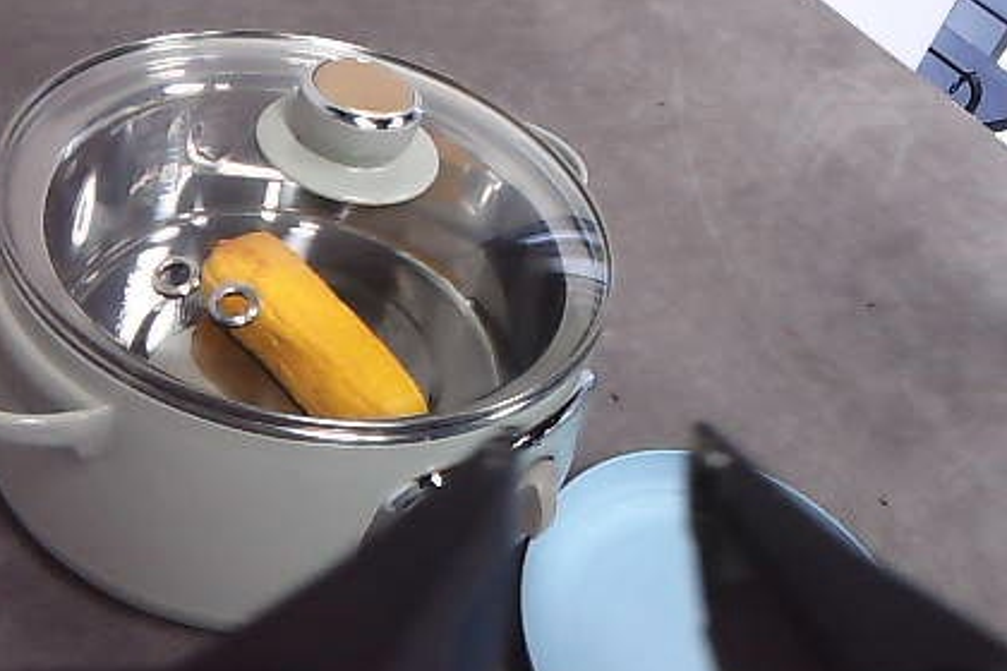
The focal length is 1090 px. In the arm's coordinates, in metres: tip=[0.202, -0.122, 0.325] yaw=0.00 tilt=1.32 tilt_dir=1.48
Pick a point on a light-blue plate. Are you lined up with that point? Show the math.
Light-blue plate: at (624, 626)
Going straight down, the gripper lands: below the image
Error right in the image ≈ 0.110 m
Error up in the image ≈ 0.200 m
Image right, in the arm's axes = (cos(yaw), sin(yaw)) = (cos(0.00), sin(0.00)) = (1.000, 0.000)
Image up, in the arm's axes = (-sin(yaw), cos(yaw)) = (0.000, 1.000)
Move = error right · image right + error up · image up = 0.110 · (1.000, 0.000) + 0.200 · (0.000, 1.000) = (0.110, 0.200) m
Target = tip + move = (0.202, -0.122) + (0.110, 0.200) = (0.312, 0.078) m
Length of the move = √(0.110² + 0.200²) = 0.228 m
Lined up (within 0.02 m)? 0.228 ≥ 0.02, so no
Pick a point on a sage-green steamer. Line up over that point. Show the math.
Sage-green steamer: at (183, 482)
Going straight down, the gripper lands: below the image
Error right in the image ≈ -0.077 m
Error up in the image ≈ 0.155 m
Image right, in the arm's axes = (cos(yaw), sin(yaw)) = (cos(0.00), sin(0.00)) = (1.000, 0.000)
Image up, in the arm's axes = (-sin(yaw), cos(yaw)) = (0.000, 1.000)
Move = error right · image right + error up · image up = -0.077 · (1.000, 0.000) + 0.155 · (0.000, 1.000) = (-0.077, 0.155) m
Target = tip + move = (0.202, -0.122) + (-0.077, 0.155) = (0.125, 0.033) m
Length of the move = √((-0.077)² + 0.155²) = 0.173 m
Lined up already (within 0.02 m)? 0.173 ≥ 0.02, so no
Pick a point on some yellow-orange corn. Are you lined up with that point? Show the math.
Yellow-orange corn: at (312, 329)
Going straight down, the gripper lands: below the image
Error right in the image ≈ -0.053 m
Error up in the image ≈ 0.251 m
Image right, in the arm's axes = (cos(yaw), sin(yaw)) = (cos(0.00), sin(0.00)) = (1.000, 0.000)
Image up, in the arm's axes = (-sin(yaw), cos(yaw)) = (0.000, 1.000)
Move = error right · image right + error up · image up = -0.053 · (1.000, 0.000) + 0.251 · (0.000, 1.000) = (-0.053, 0.251) m
Target = tip + move = (0.202, -0.122) + (-0.053, 0.251) = (0.149, 0.129) m
Length of the move = √((-0.053)² + 0.251²) = 0.257 m
Lined up (within 0.02 m)? 0.257 ≥ 0.02, so no
